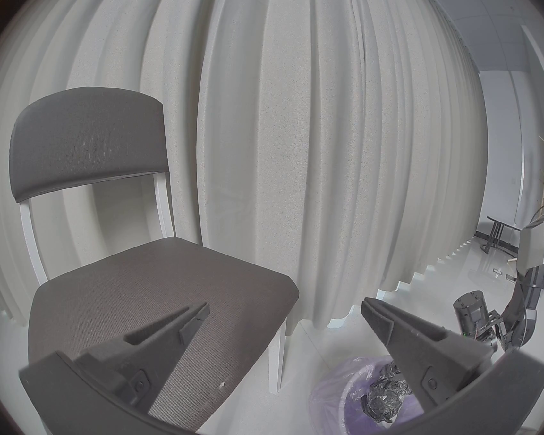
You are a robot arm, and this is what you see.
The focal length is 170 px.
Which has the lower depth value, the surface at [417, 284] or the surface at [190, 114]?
The surface at [190, 114]

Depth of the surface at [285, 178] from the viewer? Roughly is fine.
42 cm

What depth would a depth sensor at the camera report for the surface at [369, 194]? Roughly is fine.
47 cm

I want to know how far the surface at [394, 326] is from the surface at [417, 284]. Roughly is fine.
121 cm

